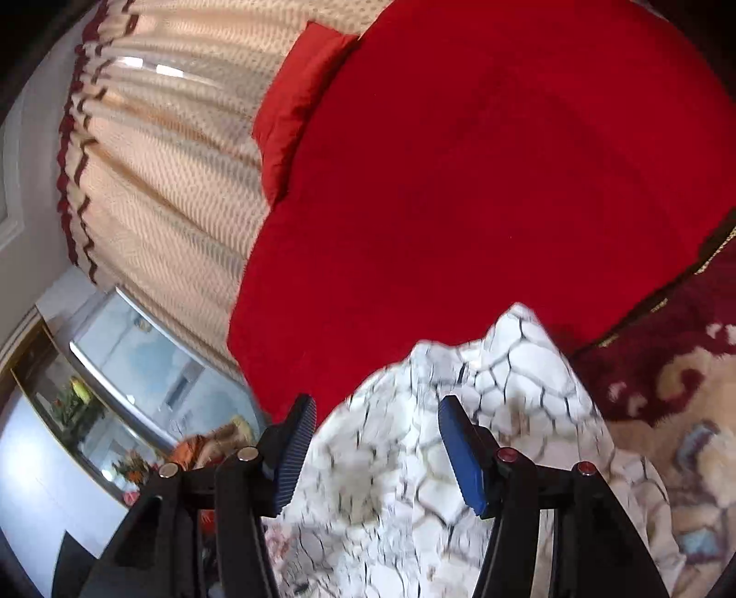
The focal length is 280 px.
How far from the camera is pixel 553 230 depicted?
210 millimetres

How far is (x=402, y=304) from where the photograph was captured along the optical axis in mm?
372

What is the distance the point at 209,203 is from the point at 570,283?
998 millimetres

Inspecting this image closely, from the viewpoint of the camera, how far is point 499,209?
0.805 feet

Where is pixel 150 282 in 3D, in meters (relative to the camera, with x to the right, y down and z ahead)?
(-1.109, -0.205, 1.087)

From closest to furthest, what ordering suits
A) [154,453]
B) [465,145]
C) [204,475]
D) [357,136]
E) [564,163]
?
[204,475] < [564,163] < [465,145] < [357,136] < [154,453]

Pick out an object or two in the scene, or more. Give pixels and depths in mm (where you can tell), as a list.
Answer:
- red pillow [299,106]: 373 mm
- beige curtain [166,175]: 722 mm
- red bed cover [482,184]: 250 mm
- mirrored cabinet [115,377]

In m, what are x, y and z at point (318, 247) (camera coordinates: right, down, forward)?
(-0.093, -0.130, 0.465)

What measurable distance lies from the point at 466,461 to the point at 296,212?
501mm

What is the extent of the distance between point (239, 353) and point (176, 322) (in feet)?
2.207

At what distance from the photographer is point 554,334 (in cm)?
22.9

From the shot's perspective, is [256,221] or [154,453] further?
[154,453]

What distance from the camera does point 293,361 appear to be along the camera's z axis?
620 millimetres

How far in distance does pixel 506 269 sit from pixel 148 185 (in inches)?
48.46

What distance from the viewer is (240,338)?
2.761 ft

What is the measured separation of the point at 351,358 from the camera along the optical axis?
0.469 meters

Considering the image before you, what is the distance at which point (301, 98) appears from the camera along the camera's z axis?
361 millimetres

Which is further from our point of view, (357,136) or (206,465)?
(206,465)
